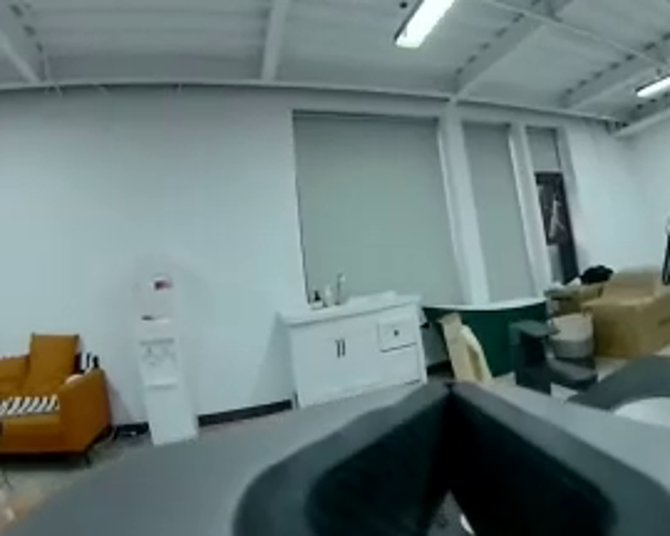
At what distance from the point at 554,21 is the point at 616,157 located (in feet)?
10.227

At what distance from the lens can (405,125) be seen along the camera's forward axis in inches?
134.31

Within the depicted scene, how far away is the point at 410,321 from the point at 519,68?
2.619 m

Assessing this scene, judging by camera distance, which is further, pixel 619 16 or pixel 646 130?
pixel 646 130

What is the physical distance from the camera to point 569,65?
2869 millimetres

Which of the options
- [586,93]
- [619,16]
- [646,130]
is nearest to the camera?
[619,16]

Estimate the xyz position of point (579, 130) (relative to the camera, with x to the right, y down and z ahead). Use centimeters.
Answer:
(304.7, -171.1, 382.8)

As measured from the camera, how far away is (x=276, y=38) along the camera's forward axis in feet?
7.548

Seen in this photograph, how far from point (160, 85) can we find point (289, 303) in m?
2.036

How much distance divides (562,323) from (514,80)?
2521 millimetres

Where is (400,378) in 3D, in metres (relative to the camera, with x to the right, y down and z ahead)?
(0.454, 0.815, 2.717)

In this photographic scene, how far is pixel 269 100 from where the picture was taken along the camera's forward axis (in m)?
3.044

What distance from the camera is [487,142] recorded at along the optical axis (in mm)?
3614

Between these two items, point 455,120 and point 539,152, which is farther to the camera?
point 539,152

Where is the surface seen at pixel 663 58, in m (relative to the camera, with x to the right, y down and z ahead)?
(3.024, -1.939, 2.269)

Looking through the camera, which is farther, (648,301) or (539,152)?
(539,152)

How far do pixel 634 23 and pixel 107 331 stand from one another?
15.904ft

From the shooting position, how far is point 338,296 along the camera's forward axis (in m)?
3.048

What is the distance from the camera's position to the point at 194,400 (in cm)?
283.0

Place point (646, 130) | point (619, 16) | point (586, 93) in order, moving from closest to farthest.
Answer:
point (619, 16), point (586, 93), point (646, 130)

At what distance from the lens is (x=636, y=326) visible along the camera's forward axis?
7.484 ft

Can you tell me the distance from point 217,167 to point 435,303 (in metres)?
2.207

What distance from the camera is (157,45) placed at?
2.516 meters
